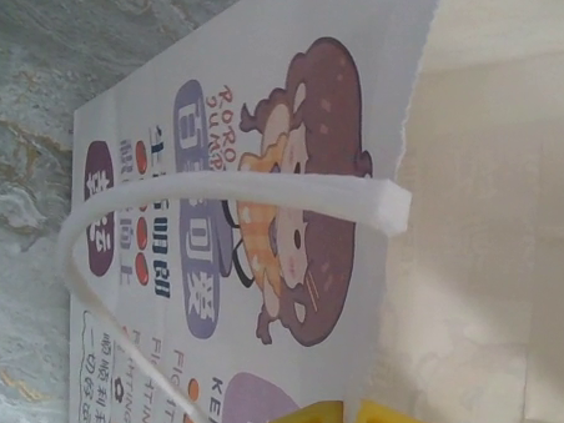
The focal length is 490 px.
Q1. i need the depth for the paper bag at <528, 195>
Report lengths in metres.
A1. Its depth is about 0.188 metres.

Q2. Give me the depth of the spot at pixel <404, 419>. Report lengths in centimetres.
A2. Roughly 7.7 centimetres from the viewpoint.

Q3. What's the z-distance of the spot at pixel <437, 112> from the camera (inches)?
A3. The camera is 8.2 inches from the spot at pixel <437, 112>.

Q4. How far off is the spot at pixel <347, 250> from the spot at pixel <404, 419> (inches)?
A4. Approximately 1.2 inches.

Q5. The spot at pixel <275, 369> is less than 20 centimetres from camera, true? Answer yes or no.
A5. yes

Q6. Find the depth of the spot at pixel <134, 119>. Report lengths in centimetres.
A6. Approximately 21.0 centimetres.

